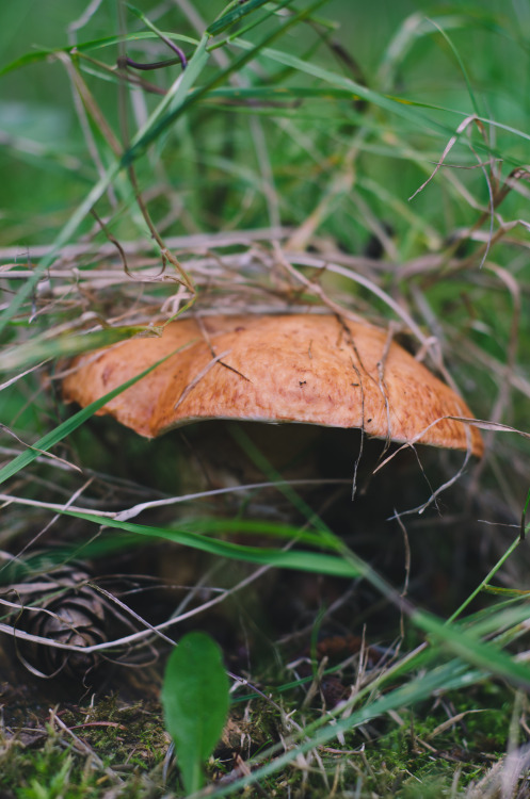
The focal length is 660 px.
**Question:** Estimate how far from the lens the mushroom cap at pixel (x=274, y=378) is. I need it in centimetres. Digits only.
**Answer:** 15.5

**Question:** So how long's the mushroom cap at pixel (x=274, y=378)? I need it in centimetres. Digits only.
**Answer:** 10.0

